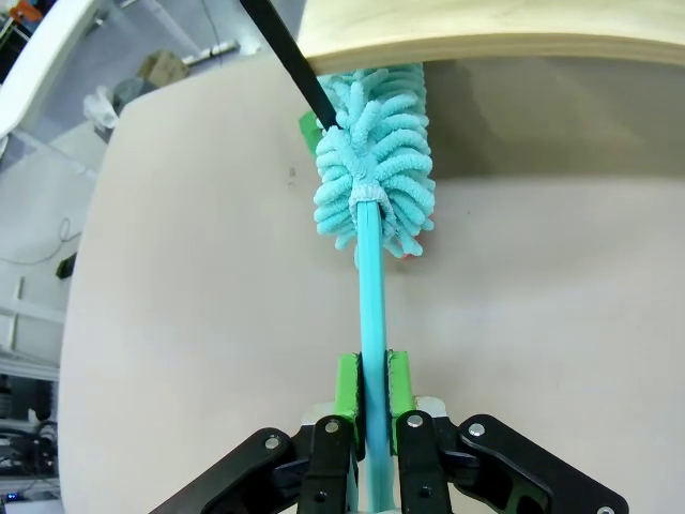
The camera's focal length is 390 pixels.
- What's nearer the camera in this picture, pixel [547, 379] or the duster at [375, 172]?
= duster at [375, 172]
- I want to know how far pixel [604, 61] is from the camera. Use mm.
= 278
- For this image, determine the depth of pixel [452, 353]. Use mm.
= 259
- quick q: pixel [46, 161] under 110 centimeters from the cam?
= No.
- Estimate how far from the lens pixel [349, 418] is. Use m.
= 0.110
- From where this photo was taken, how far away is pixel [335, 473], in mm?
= 86
